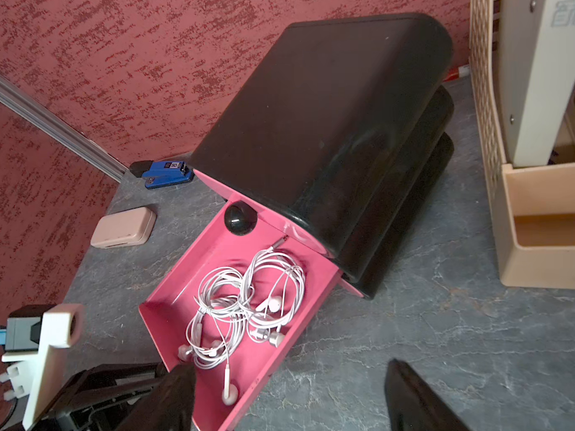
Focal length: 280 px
The depth of point x=515, y=36 is 20.5 cm.
In this image, the depth of point x=37, y=67 is roughly 56.0 cm.
Of the two, point x=559, y=53 and point x=33, y=150, the farther is point x=33, y=150.
In the real scene, point x=559, y=53 and point x=37, y=67 are separated by 78.6 cm, point to point.
The distance from the camera to point x=156, y=107 comes out to 60.0 cm.
Looking through the camera, point x=114, y=340 is about 48.6 cm away.
Measured from the camera, point x=436, y=96 is 26.6 cm away.
The Euclidean distance from point x=436, y=96 to point x=114, y=340 measures 58.0 cm.
